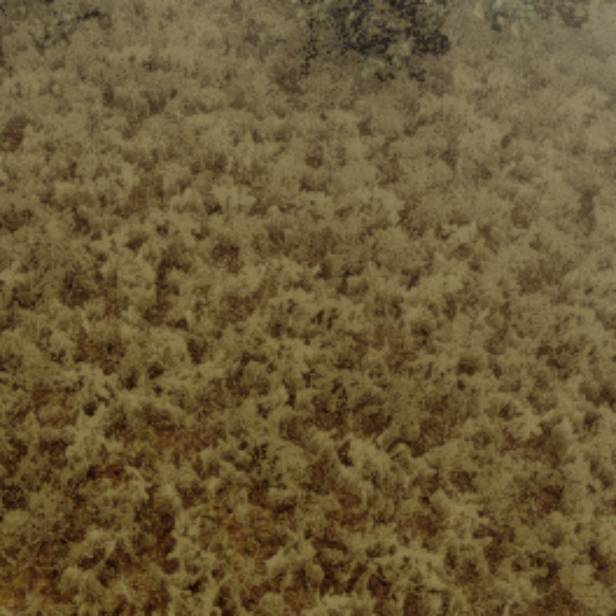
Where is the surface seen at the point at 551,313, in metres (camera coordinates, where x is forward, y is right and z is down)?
(8.71, 2.77, 0.02)

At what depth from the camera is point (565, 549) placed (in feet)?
24.0

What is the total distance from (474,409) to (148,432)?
349cm

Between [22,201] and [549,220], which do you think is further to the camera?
[549,220]

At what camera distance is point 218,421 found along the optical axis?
7.48 meters

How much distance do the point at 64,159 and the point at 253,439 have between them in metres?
4.57

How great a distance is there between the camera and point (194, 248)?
8.81 m

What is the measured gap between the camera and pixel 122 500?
7.05 m

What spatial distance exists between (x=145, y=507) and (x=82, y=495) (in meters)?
0.59

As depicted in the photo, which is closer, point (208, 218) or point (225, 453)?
point (225, 453)

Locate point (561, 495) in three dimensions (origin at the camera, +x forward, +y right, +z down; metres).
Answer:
(8.02, 2.58, 1.88)

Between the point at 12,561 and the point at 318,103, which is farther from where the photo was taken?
the point at 318,103

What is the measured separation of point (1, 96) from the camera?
32.1 ft

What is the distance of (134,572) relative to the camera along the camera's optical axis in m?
6.75

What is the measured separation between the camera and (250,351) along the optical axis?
810 cm

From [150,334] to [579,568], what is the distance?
4.74m

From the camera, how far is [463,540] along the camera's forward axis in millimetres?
7315

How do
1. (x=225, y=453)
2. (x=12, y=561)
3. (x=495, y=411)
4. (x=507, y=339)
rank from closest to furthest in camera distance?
(x=12, y=561)
(x=225, y=453)
(x=495, y=411)
(x=507, y=339)

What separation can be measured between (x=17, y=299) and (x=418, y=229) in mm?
5151

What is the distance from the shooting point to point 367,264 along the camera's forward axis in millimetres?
9119

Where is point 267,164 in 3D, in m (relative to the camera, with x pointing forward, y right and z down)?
(9.93, -0.57, -1.97)

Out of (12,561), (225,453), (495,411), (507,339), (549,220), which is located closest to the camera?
(12,561)

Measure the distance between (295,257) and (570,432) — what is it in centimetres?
367
